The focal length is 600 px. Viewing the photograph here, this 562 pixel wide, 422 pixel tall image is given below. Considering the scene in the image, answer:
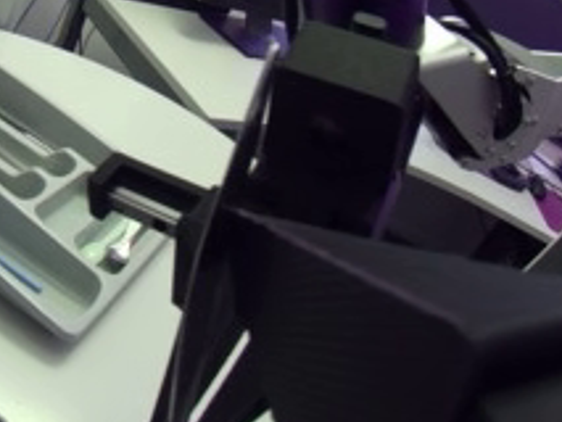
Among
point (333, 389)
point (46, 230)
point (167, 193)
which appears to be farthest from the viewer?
point (46, 230)

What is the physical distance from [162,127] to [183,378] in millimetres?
793

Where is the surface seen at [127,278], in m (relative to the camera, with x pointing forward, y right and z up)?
(0.577, -0.147, -0.069)

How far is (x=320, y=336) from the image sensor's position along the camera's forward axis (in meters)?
0.08

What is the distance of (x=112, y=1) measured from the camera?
49.87 inches

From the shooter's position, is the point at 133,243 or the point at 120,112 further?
the point at 120,112

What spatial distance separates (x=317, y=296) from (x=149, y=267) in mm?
595

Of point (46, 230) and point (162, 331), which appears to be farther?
point (162, 331)

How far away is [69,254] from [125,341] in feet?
0.33

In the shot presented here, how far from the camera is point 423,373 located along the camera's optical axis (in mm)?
58

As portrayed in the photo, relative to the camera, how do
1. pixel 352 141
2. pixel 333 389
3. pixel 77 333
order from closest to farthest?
pixel 333 389, pixel 352 141, pixel 77 333

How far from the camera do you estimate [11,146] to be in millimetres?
661

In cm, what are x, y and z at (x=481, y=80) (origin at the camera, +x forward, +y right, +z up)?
(26.7, 9.6, 5.5)

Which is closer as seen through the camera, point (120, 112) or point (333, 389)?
point (333, 389)

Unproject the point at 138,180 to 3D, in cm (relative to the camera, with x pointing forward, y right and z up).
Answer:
(22.2, -5.4, 1.1)

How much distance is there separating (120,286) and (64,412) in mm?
144

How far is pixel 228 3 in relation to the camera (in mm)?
1289

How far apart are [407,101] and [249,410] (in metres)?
0.10

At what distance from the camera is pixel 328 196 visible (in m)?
0.21

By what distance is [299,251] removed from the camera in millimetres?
86

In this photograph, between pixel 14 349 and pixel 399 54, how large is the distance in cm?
42.6

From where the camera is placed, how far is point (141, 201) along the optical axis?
217 mm

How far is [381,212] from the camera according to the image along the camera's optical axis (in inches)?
8.20
